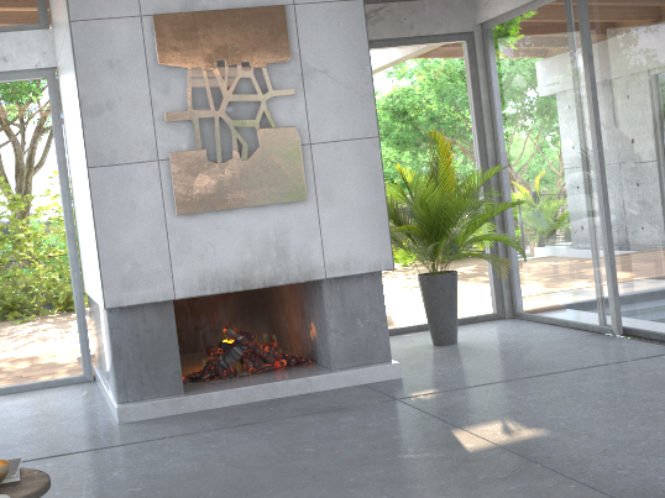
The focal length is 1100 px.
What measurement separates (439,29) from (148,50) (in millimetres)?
3637

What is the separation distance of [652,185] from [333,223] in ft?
7.71

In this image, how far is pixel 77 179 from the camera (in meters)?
8.30

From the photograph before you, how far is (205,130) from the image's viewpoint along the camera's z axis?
7.34m

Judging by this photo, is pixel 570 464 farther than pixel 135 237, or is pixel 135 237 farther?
pixel 135 237

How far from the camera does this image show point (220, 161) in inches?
290

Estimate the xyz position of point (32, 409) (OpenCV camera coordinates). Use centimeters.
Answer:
(-225, 121, 816)

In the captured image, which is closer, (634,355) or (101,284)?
(101,284)

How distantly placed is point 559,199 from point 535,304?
1.13 metres

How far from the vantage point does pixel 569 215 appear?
907 cm

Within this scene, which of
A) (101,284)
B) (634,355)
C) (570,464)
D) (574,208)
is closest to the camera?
(570,464)

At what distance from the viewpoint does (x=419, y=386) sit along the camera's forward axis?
7.42 meters

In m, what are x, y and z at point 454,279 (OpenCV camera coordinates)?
(0.99, 0.25, 9.02)

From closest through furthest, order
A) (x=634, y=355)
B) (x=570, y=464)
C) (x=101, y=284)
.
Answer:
(x=570, y=464), (x=101, y=284), (x=634, y=355)

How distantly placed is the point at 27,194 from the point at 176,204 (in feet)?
7.83

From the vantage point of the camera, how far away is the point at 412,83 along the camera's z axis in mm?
10063

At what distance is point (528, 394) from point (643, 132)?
7.88ft

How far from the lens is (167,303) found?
745 cm

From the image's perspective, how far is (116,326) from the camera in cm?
736

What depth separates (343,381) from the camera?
25.2 feet

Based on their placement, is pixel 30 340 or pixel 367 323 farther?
pixel 30 340

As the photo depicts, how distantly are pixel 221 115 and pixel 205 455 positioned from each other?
2422 mm

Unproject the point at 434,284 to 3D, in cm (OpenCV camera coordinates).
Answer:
(83, 29, 898)
